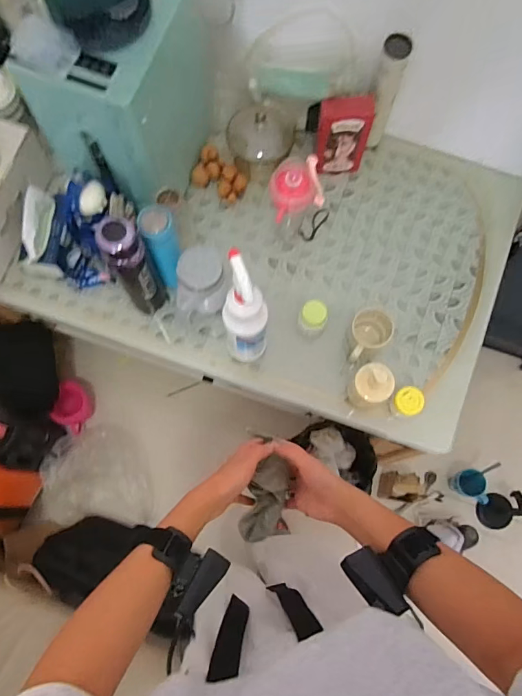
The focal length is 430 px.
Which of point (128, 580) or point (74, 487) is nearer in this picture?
point (128, 580)

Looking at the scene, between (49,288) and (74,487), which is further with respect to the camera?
(74,487)

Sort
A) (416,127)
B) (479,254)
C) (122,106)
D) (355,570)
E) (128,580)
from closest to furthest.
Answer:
(128,580), (355,570), (122,106), (479,254), (416,127)

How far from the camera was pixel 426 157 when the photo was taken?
3.763 feet

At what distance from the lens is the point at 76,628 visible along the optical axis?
0.30m

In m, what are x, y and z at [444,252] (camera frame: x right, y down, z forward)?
(0.418, -0.200, 1.051)

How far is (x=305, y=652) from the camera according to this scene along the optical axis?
0.30 meters

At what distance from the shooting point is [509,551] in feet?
4.13

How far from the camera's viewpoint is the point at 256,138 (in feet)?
3.47

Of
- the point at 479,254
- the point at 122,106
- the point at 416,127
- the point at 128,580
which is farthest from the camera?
the point at 416,127

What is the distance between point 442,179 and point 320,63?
0.37 metres

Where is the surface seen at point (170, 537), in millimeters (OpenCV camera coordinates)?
(-87, 184, 382)

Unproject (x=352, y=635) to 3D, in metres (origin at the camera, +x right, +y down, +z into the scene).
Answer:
(0.073, 0.230, 0.304)

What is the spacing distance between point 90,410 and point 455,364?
1.02 metres

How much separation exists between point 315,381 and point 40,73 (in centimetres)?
73.0

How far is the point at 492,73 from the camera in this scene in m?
1.05

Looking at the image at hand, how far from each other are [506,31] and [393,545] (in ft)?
3.50

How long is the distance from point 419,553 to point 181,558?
23.1cm

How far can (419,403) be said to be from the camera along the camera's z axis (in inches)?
34.32

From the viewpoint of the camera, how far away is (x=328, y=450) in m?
1.13

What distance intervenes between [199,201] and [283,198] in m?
0.25

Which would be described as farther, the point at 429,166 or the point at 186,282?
the point at 429,166

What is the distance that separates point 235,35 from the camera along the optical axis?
1037 millimetres
